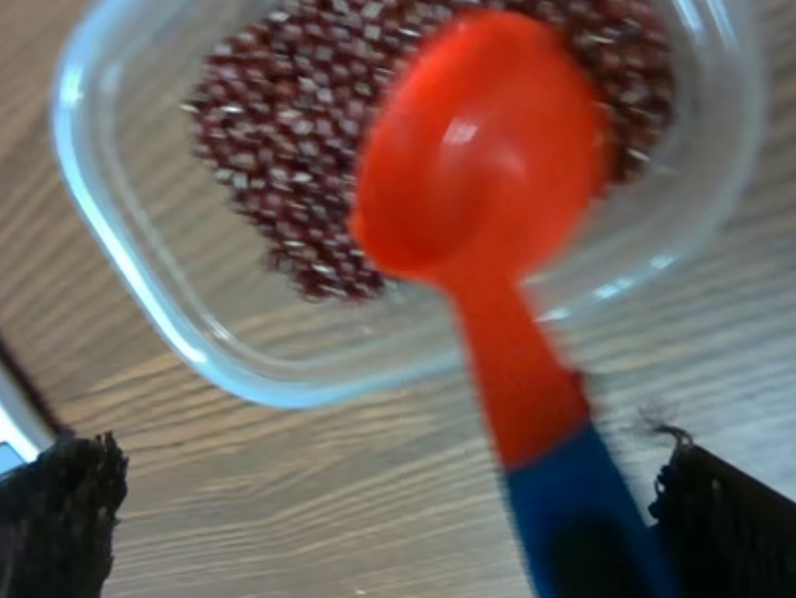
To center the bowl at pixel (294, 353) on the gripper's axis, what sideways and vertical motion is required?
4.2 cm to the left and 7.7 cm down
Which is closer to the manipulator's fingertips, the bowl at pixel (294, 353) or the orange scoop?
the orange scoop
